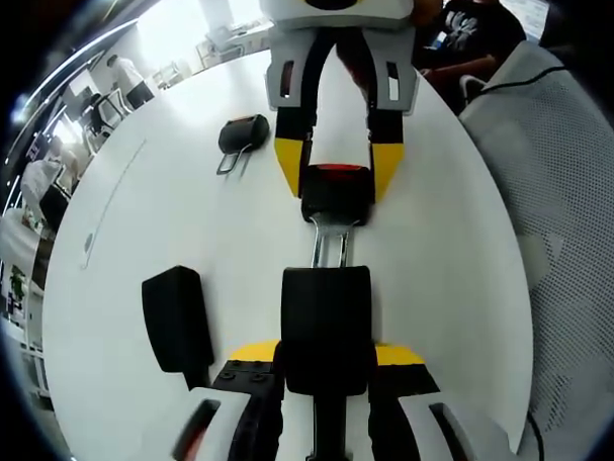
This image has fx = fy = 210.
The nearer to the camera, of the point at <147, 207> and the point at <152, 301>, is the point at <152, 301>.
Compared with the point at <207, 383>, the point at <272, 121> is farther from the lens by 5.1 inches.
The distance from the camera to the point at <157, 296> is 5.1 inches.
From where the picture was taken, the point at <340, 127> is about 8.9 inches away.
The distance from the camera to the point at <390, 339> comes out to 4.8 inches.
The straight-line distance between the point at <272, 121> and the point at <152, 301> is 9.5 inches.
